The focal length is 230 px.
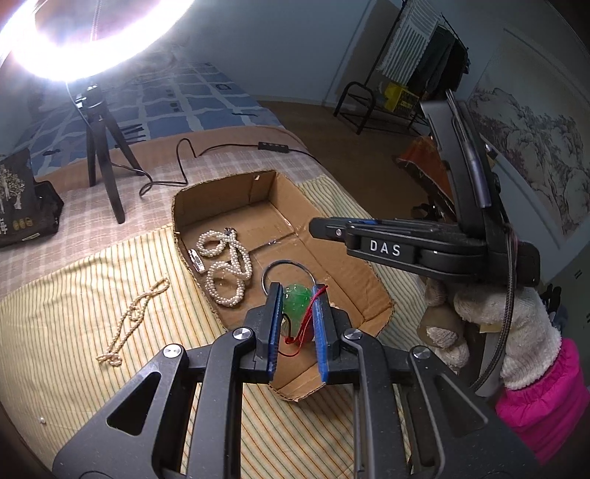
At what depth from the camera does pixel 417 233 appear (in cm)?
10.8

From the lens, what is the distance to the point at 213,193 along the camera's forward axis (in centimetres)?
29.1

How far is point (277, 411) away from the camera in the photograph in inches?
7.32

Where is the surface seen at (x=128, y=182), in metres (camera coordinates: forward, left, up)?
(0.315, 0.294, 0.088)

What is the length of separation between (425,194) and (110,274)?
5.529ft

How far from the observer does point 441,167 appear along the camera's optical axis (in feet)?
4.181

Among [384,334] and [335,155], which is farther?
[335,155]

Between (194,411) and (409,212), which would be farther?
(409,212)

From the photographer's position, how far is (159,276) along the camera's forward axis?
240 millimetres

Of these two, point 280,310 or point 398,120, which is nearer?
point 280,310

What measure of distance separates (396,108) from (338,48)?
767 millimetres

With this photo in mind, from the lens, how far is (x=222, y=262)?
9.89 inches

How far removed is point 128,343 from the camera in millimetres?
177

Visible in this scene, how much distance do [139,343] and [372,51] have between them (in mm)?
2503

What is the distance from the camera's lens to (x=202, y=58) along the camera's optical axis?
42.17 inches

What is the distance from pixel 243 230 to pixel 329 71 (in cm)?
199.4

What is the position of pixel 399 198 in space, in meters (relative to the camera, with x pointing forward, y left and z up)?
(1.232, -0.610, 0.200)
